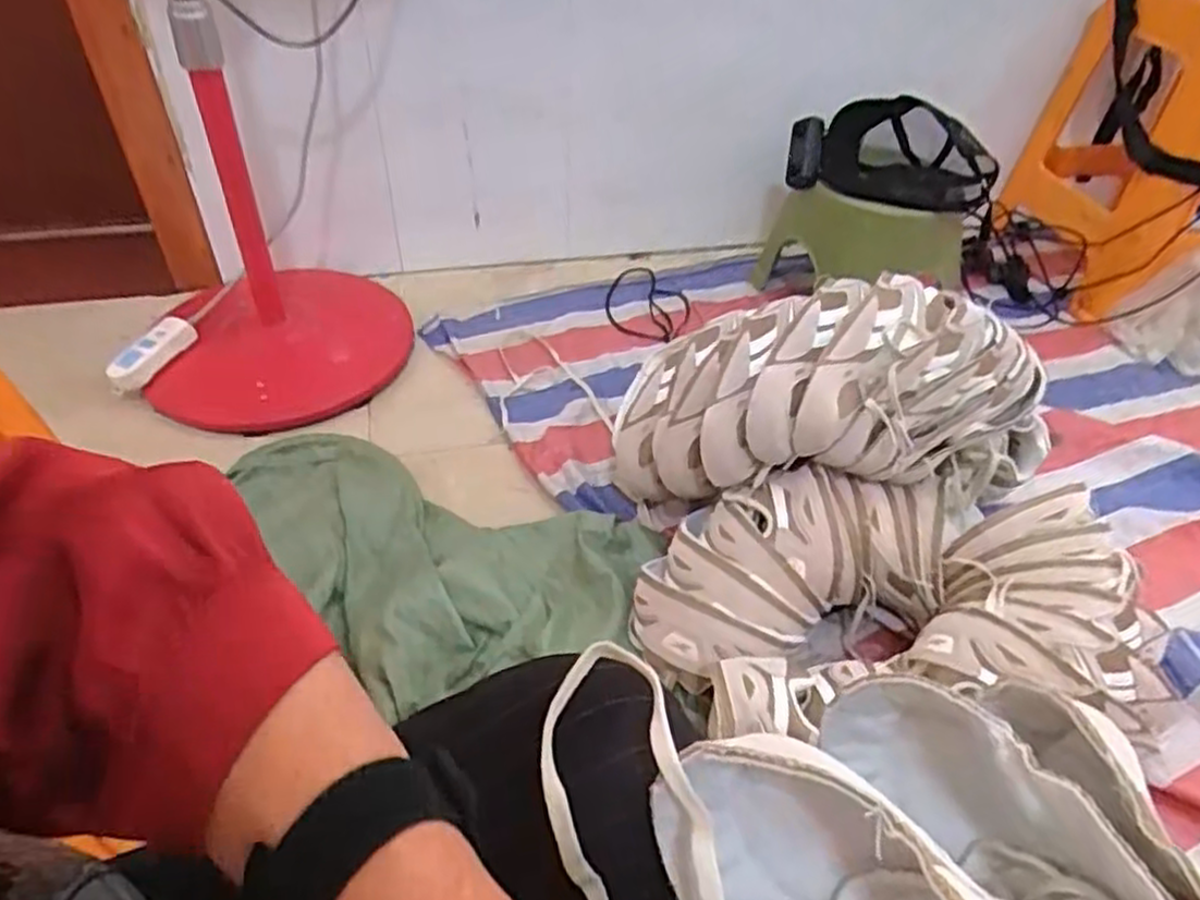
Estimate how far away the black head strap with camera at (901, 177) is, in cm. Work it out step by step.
Endpoints: (791, 133), (999, 168)
Actual size ≈ 30.3 cm
Size in pixels = sqrt((999 - 791)^2 + (168 - 133)^2) = 211 px
Focal length ≈ 800 px
Distance = focal length * actual size / size in pixels = 800 * 30.3 / 211 = 114.9 cm
